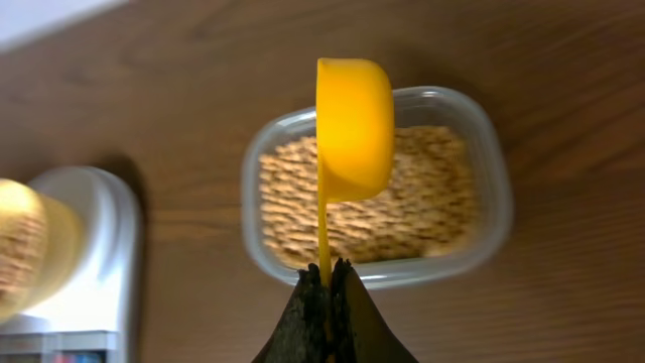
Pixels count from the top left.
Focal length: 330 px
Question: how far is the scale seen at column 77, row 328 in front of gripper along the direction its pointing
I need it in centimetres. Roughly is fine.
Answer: I'd say 14 cm.

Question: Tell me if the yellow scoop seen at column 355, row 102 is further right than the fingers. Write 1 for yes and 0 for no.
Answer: 1

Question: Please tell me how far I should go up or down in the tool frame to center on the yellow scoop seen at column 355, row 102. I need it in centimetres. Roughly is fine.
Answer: Move 5 cm up.

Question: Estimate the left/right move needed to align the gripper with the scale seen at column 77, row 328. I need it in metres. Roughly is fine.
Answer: From here, 0.22 m to the left.

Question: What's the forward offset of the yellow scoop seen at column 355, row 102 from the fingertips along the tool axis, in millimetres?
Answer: 46 mm forward.

